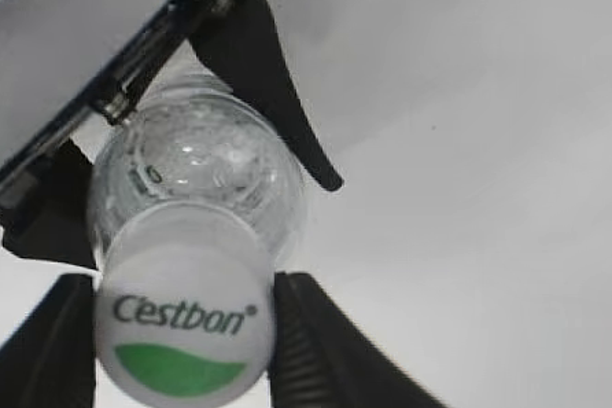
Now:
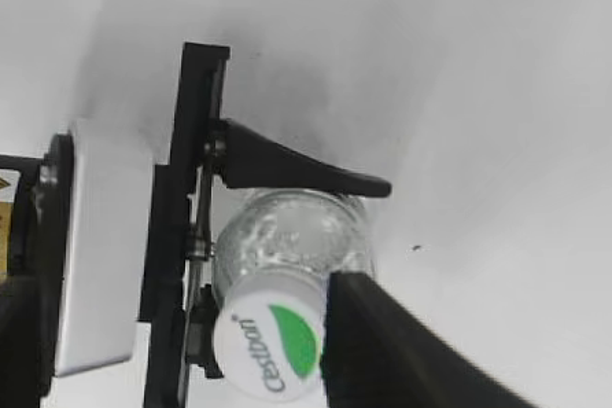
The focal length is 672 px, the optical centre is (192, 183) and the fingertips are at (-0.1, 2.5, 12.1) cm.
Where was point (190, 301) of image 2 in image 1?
[45, 146]
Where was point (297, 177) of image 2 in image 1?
[271, 101]
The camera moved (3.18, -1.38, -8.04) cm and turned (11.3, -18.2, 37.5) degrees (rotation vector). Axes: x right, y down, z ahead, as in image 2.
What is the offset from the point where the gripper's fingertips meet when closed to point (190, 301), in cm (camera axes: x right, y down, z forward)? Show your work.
Match in image 1: (45, 146)
Lens distortion: small
Without the rotation = (45, 146) rotated by (-11.3, 18.2, -37.5) degrees = (297, 300)
Shift in x = 297 - 190 = 107 px
Pixels from centre = 297 - 192 = 105 px
Depth = (focal length × move right - pixels from centre × move ahead) / shift = (672 × 3.18 - 105 × (-8.04)) / 107 = (2136.96 - (-844.2)) / 107 = 2981.16 / 107 = 27.9 cm
Right of the camera = (x - centre x) × depth / focal length = (190 - 192) × 27.9 / 672 = -0.1 cm
Down from the camera = (y - centre y) × depth / focal length = (301 - 183) × 27.9 / 672 = 4.9 cm
From the fingertips = (right, down, depth) - fingertips = (-0.1, 4.9, 27.9) - (-0.1, 2.5, 12.1) = (0.0, 2.4, 15.8) cm
Would closing now pinch that exact spot? no
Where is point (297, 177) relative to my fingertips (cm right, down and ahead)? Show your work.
Match in image 1: (271, 101)
Lens distortion: small
Without the rotation = (271, 101) rotated by (-11.3, 18.2, -37.5) degrees = (456, 120)
Shift in x = 456 - 297 = 159 px
Pixels from centre = 456 - 192 = 264 px
Depth = (focal length × move right - pixels from centre × move ahead) / shift = (672 × 3.18 - 264 × (-8.04)) / 159 = (2136.96 - (-2122.56)) / 159 = 4259.52 / 159 = 26.8 cm
Right of the camera = (x - centre x) × depth / focal length = (297 - 192) × 26.8 / 672 = 4.2 cm
Down from the camera = (y - centre y) × depth / focal length = (177 - 183) × 26.8 / 672 = -0.2 cm
From the fingertips = (right, down, depth) - fingertips = (4.2, -0.2, 26.8) - (-0.1, 2.5, 12.1) = (4.3, -2.7, 14.7) cm
Would closing now pinch that exact spot? no
